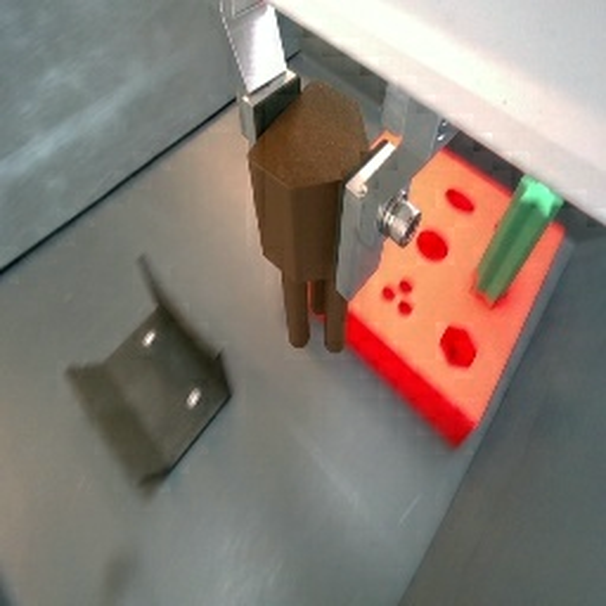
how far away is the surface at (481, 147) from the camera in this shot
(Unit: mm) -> approximately 505 millimeters
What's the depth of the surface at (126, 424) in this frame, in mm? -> approximately 348 millimeters
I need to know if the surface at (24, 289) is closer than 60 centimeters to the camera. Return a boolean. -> true
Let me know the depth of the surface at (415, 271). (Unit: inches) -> approximately 15 inches
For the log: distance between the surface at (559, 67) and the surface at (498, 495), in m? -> approximately 0.33 meters
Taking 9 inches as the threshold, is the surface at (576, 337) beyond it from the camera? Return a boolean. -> true
